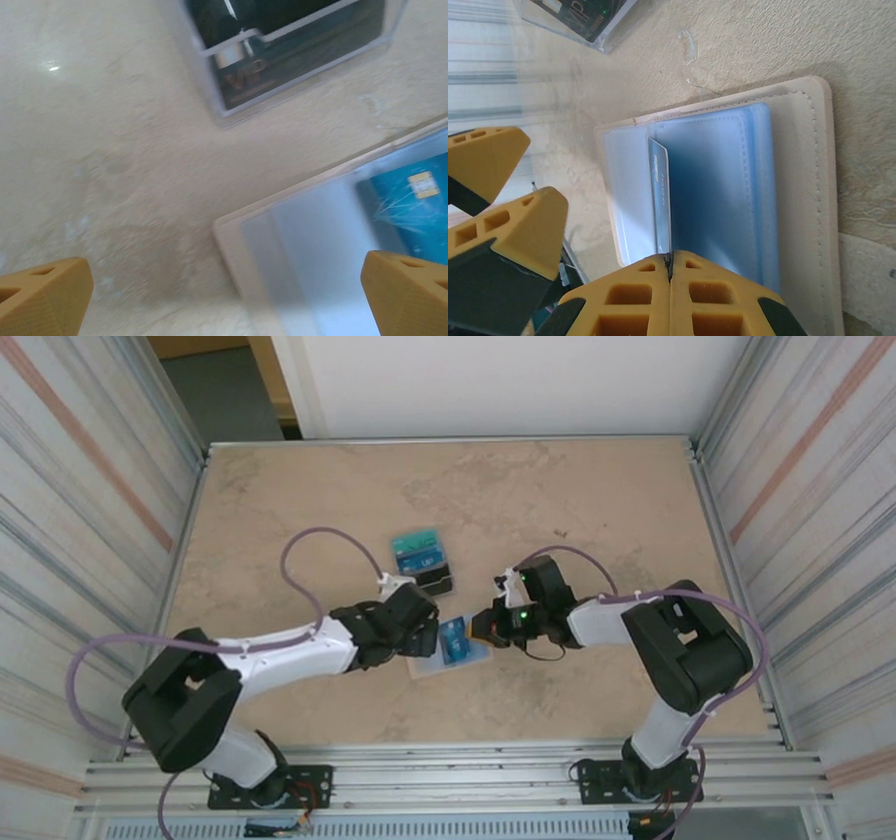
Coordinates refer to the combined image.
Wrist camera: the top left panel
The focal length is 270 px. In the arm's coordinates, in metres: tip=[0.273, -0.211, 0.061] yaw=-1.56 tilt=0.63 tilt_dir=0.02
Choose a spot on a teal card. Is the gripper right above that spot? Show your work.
Teal card: pixel (416, 206)
Spot straight below the gripper: (223, 249)
Gap right in the picture ≈ 0.092 m
Gap up in the picture ≈ 0.021 m
Picture right, in the arm's axes = (cos(yaw), sin(yaw)) = (cos(-1.56), sin(-1.56)) = (0.011, -1.000)
Picture up, in the arm's axes = (-sin(yaw), cos(yaw)) = (1.000, 0.011)
Move = gap right × picture right + gap up × picture up = 0.092 × (0.011, -1.000) + 0.021 × (1.000, 0.011) = (0.022, -0.092) m
New position = tip + move = (0.273, -0.211) + (0.022, -0.092) = (0.295, -0.303) m
Distance to move = √(0.022² + (-0.092)²) = 0.095 m
Lined up (within 0.02 m)? 0.095 ≥ 0.02, so no
